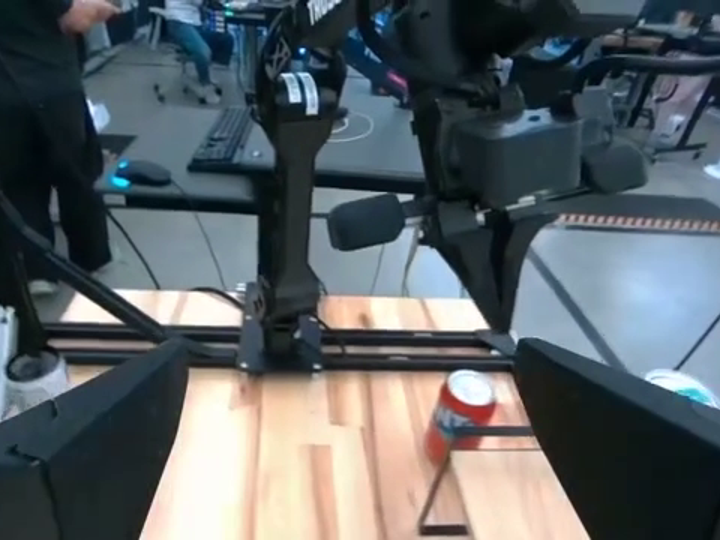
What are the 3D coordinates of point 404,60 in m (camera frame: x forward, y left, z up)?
(0.283, -0.025, 0.120)

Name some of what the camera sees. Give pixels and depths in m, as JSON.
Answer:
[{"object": "red can", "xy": [462, 413], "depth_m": 0.569}, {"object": "table", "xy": [285, 435], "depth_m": 0.633}]

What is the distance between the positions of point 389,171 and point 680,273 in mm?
2408

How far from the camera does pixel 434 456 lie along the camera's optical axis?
62.8 centimetres

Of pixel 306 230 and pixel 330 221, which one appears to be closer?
pixel 330 221

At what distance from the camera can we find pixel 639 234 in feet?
10.14

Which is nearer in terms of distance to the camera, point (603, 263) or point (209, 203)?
point (209, 203)

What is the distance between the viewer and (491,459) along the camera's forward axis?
47.4 centimetres

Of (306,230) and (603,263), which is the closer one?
(306,230)

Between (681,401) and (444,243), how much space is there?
8.56 inches

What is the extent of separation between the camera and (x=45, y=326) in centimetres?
70.2

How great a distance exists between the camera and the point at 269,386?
2.291 ft

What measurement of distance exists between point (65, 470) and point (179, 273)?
233.4 centimetres

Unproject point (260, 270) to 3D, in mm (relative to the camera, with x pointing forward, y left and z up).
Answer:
(666, 139, -1)

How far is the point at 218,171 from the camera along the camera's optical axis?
109.4 centimetres

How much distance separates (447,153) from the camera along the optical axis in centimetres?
28.4

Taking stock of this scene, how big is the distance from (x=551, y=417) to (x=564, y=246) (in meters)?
2.97

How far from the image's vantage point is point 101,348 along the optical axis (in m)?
0.70
